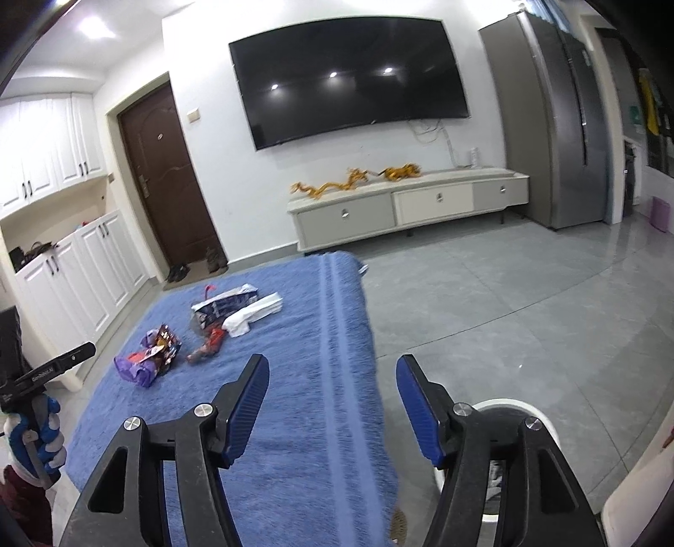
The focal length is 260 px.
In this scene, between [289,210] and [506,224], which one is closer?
[289,210]

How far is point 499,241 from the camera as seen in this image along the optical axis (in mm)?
1441

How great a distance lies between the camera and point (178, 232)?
227.8 cm

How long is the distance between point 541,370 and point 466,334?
13.57 inches

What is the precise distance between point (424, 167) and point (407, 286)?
1.021 meters

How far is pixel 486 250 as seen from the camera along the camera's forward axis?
1388 millimetres

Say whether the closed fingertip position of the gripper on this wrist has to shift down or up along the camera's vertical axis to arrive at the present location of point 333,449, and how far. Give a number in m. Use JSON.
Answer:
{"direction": "down", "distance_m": 0.124}

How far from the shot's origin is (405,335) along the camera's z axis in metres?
1.008

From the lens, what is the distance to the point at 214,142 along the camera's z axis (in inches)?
55.67

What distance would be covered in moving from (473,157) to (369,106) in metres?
0.916

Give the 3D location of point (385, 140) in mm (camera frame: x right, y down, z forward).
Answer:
(360, -1060, 1549)

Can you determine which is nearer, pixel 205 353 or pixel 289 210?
pixel 205 353

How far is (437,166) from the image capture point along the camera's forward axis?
5.477 ft

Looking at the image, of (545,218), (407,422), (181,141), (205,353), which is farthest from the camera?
(181,141)

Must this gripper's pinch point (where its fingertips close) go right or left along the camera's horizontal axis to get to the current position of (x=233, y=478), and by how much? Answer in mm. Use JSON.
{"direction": "left", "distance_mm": 111}

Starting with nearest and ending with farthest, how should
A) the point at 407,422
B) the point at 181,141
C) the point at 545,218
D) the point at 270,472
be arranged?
the point at 270,472 < the point at 407,422 < the point at 545,218 < the point at 181,141

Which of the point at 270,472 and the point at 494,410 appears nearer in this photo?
the point at 270,472

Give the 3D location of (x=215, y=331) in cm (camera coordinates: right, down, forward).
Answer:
(-21.1, 6.8, 42.3)

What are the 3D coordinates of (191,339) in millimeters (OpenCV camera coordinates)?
(-285, 93, 456)

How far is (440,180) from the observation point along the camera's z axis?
1458 millimetres

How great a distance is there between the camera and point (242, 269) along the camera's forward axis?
194.0 centimetres

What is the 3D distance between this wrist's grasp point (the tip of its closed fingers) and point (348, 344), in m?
0.231

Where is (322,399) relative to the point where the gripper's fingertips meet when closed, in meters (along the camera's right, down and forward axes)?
(-0.015, 0.090, 0.161)

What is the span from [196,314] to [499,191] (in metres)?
1.986

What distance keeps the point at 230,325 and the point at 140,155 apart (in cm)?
265.9

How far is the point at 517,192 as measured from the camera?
4.979 ft

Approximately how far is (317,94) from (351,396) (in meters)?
1.707
